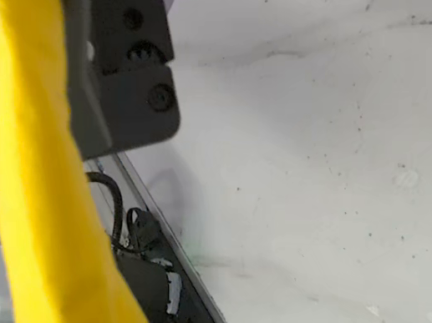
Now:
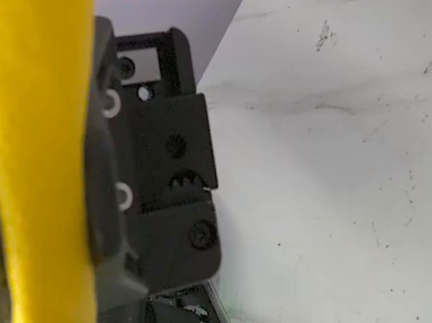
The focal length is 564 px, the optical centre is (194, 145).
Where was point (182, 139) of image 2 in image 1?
[138, 13]
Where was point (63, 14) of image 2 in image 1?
out of view
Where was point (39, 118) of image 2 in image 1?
out of view
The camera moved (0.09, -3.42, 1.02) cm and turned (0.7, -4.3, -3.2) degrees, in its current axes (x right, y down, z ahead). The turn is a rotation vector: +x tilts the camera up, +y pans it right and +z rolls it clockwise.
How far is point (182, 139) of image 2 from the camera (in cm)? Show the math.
Match in image 1: (138, 13)
Lens distortion: small, but non-square pixels can throw off triangulation
Depth: about 15.8 cm
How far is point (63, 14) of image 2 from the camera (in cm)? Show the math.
Match in image 1: out of view, so can't triangulate
Depth: about 6.5 cm
